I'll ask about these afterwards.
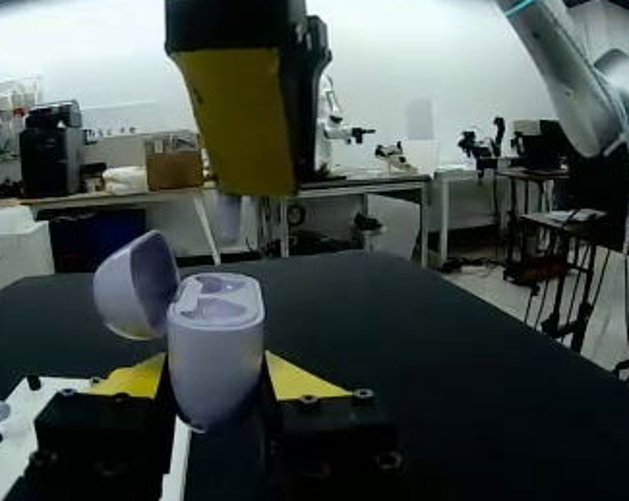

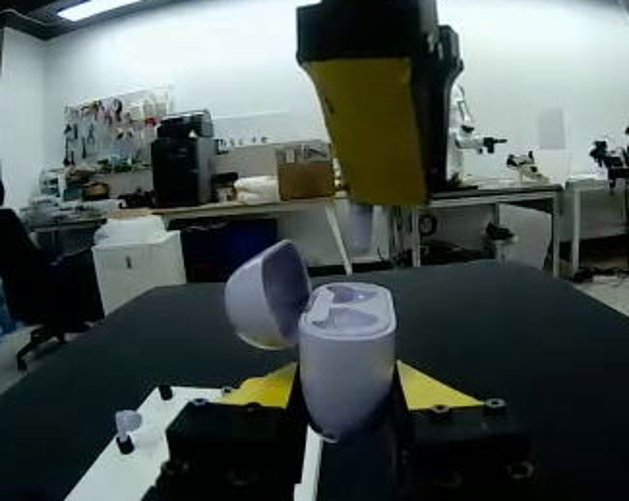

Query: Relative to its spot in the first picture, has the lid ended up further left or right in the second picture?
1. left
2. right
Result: 2
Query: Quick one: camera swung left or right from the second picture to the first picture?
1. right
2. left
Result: 1
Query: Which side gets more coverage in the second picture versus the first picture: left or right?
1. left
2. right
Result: 1
